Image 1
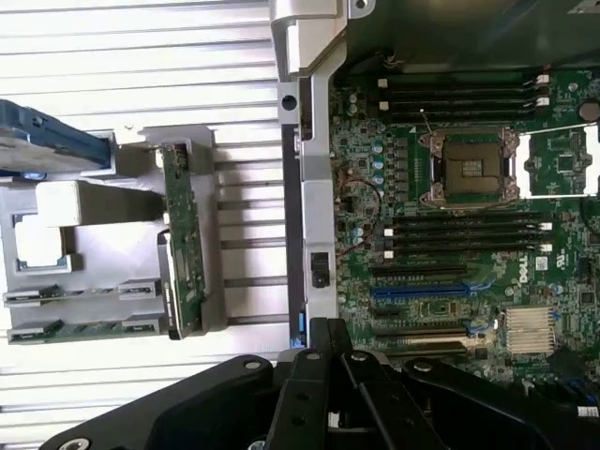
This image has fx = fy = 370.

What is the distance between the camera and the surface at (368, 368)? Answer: 104 millimeters
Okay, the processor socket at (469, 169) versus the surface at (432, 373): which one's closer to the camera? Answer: The surface at (432, 373)
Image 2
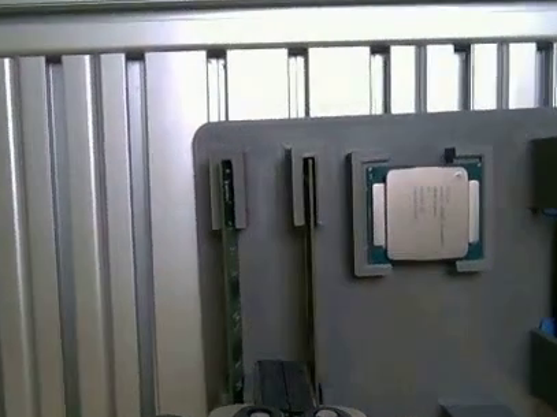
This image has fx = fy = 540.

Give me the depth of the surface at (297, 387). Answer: 140 millimeters
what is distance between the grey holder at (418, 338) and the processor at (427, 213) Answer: 64 millimeters
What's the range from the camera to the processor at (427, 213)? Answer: 251 millimeters
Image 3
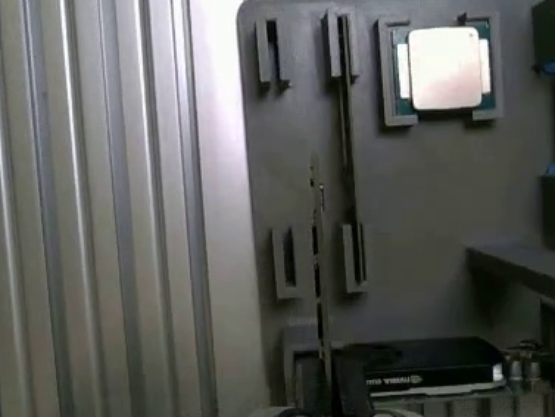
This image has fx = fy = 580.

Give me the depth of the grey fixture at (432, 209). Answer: 320 millimeters
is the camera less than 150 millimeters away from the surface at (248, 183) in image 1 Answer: No
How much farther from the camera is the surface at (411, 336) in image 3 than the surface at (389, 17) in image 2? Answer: 50 millimeters
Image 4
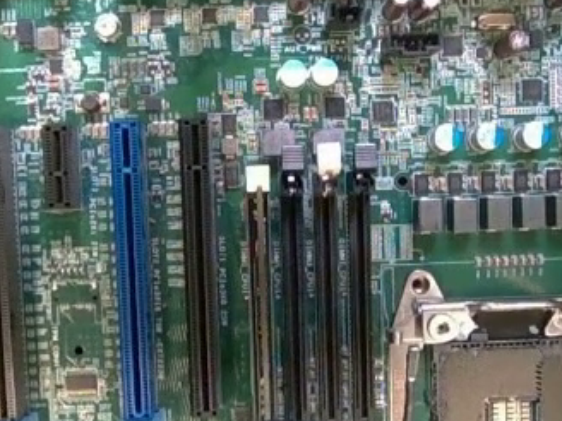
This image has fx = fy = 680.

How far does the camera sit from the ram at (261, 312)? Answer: 208 millimeters
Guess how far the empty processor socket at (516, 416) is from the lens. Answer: 213 millimeters
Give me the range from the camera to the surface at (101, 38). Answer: 207 millimeters
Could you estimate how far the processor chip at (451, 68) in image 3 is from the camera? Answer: 302 millimeters
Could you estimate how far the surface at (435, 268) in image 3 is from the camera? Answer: 321 millimeters
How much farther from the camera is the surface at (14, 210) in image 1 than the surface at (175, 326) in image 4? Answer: 155 millimeters
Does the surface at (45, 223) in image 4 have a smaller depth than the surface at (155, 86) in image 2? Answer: Yes
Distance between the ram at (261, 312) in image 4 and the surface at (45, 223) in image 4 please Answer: 73 millimeters
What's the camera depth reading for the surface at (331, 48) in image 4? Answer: 212 millimeters
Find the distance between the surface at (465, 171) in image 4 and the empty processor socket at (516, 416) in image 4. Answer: 79 millimeters
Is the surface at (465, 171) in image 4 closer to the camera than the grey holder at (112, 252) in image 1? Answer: Yes
